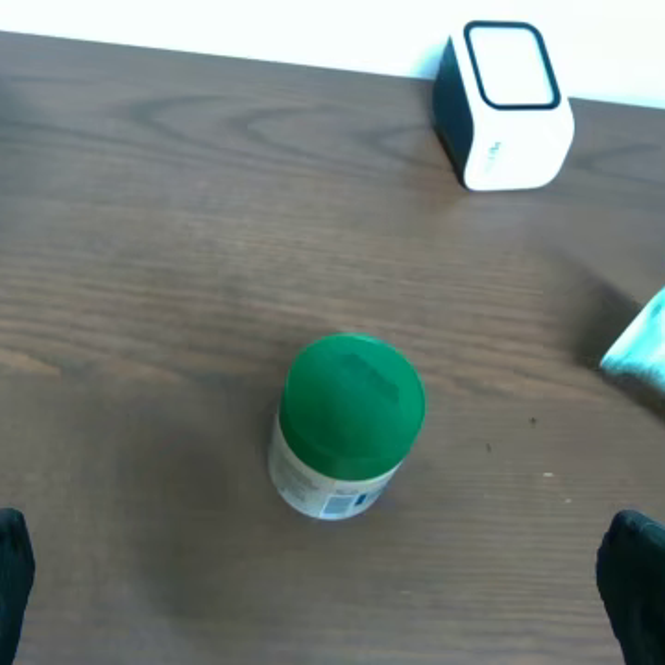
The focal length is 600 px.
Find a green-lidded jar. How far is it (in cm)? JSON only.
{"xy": [350, 418], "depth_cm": 26.5}
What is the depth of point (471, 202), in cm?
49.0
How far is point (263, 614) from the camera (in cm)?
29.2
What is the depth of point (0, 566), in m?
0.091
